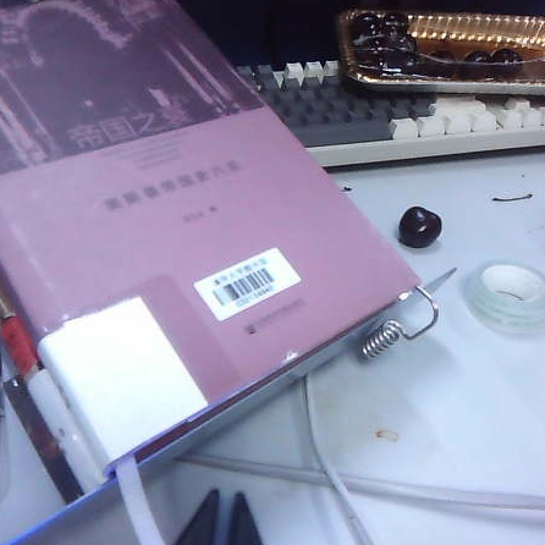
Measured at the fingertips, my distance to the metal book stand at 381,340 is 187 mm.
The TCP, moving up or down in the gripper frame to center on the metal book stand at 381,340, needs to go 79 mm down.
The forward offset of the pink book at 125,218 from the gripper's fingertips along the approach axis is 134 mm.
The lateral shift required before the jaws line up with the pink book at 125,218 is 52 mm left.
